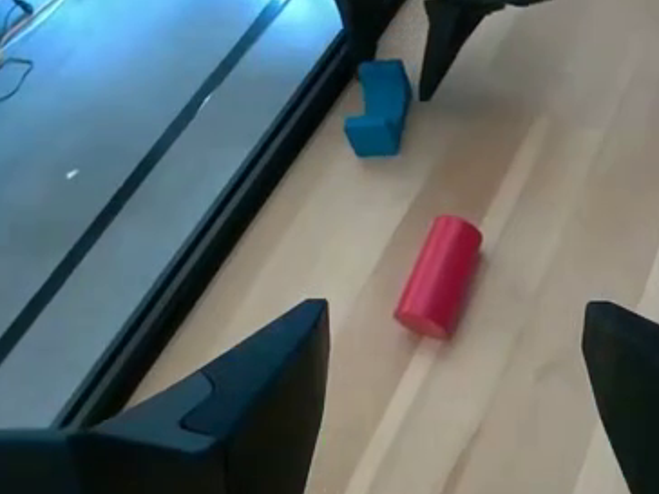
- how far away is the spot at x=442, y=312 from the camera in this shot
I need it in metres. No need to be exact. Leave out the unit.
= 0.29
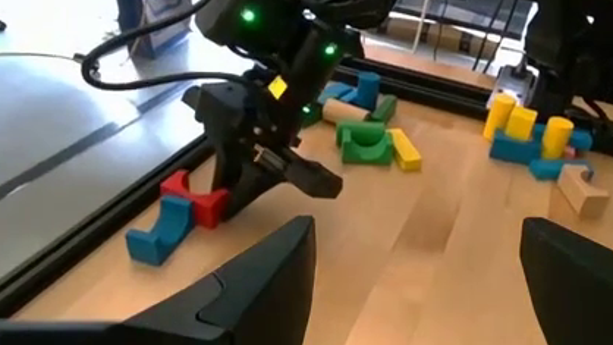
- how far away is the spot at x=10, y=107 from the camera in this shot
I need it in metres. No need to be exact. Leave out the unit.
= 2.38
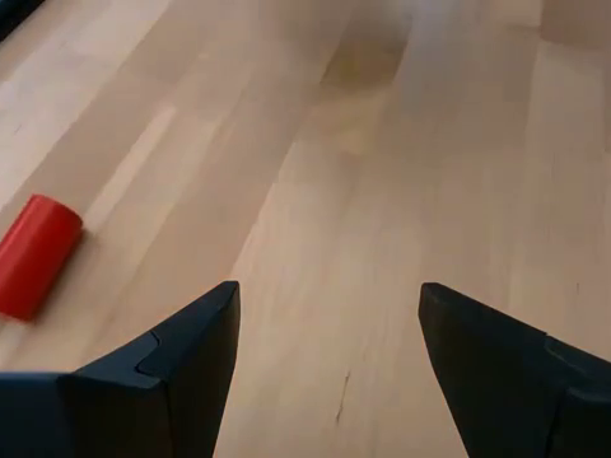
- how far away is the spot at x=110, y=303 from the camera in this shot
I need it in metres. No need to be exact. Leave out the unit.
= 0.20
